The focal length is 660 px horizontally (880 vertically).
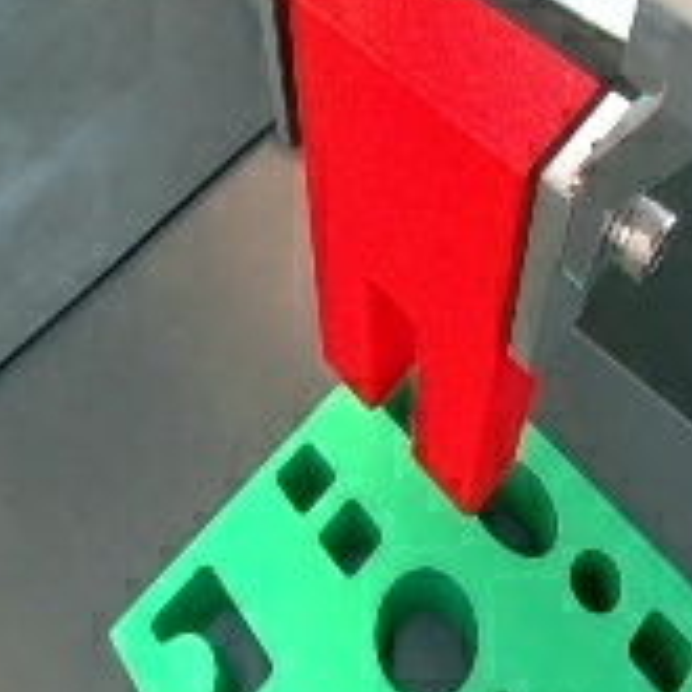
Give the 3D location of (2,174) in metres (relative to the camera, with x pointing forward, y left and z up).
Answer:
(0.500, 0.256, 0.097)

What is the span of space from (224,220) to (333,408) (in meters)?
0.205

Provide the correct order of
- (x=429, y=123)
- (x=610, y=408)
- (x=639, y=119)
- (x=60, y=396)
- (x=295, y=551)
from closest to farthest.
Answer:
(x=639, y=119) → (x=429, y=123) → (x=295, y=551) → (x=610, y=408) → (x=60, y=396)

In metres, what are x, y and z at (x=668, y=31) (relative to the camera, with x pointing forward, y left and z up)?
(0.085, -0.043, 0.032)

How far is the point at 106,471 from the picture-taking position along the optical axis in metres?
0.449

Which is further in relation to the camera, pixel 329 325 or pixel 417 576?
pixel 417 576

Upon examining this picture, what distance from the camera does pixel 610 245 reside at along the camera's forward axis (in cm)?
11.0

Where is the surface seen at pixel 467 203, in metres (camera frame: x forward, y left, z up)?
(0.120, -0.023, 0.020)

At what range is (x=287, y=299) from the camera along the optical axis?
1.649ft

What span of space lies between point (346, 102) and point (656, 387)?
36.8 cm

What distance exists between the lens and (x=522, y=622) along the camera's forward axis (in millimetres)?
328

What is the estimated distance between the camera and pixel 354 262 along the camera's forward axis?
0.165 meters

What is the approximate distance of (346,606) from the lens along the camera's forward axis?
0.341 metres

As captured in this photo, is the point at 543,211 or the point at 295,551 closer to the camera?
the point at 543,211

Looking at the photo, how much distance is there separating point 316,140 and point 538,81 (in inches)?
2.12

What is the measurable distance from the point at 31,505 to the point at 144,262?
16.5cm

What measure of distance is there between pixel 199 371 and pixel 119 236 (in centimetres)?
12.1

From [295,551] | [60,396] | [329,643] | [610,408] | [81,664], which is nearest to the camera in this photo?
[329,643]

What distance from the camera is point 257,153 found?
580 mm

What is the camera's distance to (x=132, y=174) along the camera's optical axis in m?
0.539

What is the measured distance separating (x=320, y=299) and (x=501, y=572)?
20.1 cm

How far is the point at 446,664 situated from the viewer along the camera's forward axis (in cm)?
36.9

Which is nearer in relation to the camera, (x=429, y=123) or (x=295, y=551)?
(x=429, y=123)
